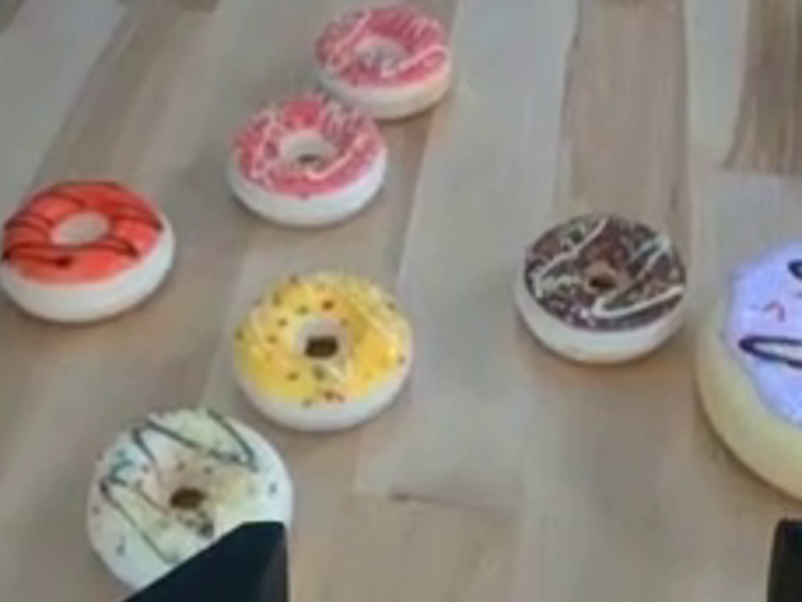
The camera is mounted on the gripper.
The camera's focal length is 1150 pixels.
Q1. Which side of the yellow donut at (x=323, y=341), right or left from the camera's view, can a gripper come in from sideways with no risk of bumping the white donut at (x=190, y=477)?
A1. Right

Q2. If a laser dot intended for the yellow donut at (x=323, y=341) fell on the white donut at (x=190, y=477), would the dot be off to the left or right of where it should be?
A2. Left

